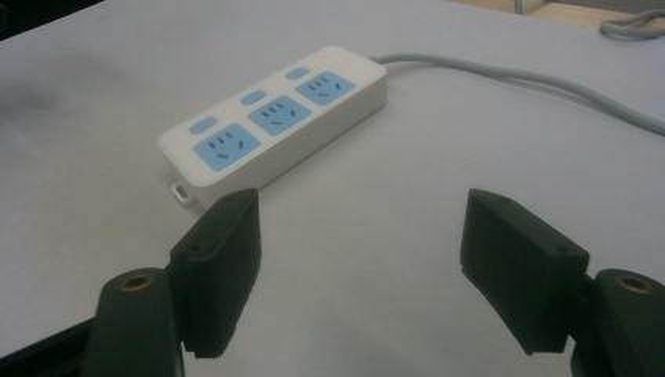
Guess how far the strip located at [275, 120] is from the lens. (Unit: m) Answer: I'd estimate 0.232 meters.
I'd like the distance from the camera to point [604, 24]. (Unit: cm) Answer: Close to 32.3 centimeters.
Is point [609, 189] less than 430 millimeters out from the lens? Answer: yes
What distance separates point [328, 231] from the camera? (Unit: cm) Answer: Its depth is about 20.6 centimeters.
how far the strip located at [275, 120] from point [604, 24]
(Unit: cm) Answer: Somewhere around 33.1 centimeters.
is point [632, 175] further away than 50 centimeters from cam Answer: no
